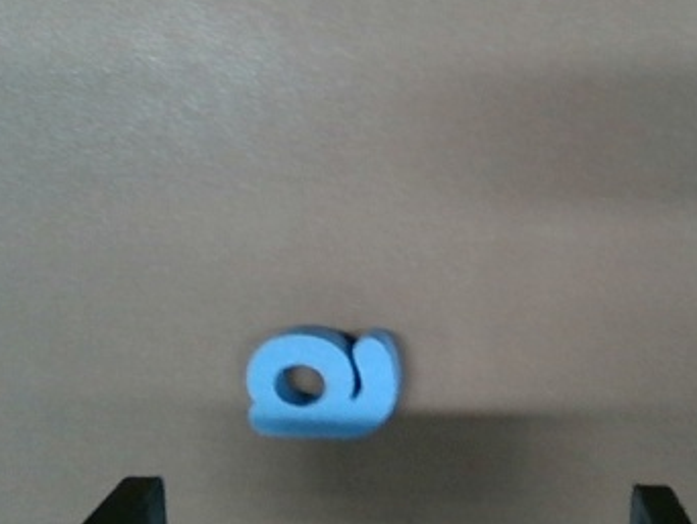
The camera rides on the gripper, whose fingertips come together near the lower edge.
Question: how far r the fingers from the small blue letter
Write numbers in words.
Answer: Thirty-three millimetres.

